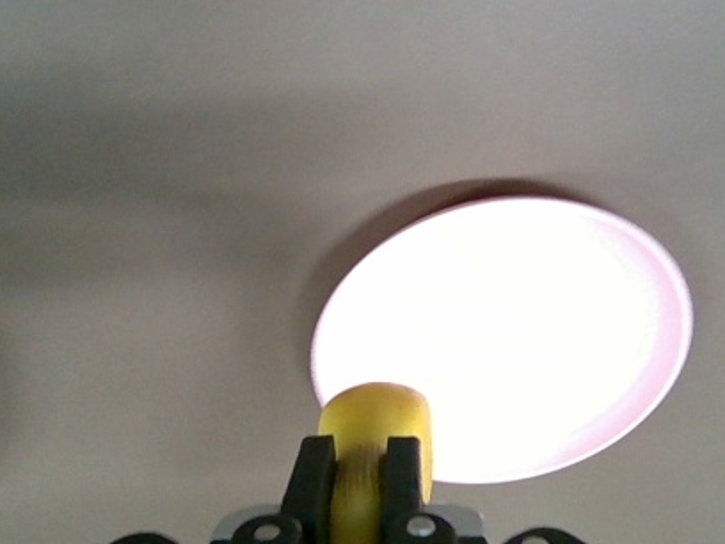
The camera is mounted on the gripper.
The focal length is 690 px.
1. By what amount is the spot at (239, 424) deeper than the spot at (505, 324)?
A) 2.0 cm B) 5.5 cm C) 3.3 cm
B
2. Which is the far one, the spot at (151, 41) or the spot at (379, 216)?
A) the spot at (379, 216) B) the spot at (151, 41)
A
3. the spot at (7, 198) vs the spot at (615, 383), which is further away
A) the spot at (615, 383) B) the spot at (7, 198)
A
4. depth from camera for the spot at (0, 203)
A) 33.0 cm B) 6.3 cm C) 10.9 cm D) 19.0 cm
A
